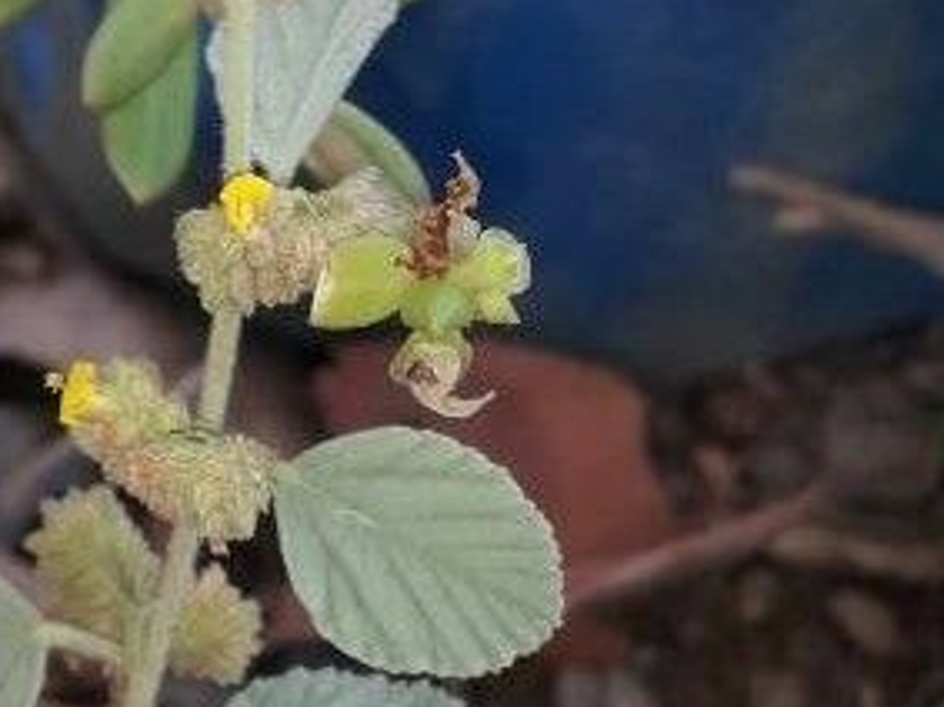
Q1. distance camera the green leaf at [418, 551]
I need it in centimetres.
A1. It's roughly 40.2 centimetres from the lens.

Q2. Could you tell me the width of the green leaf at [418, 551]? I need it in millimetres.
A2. Approximately 20 millimetres.

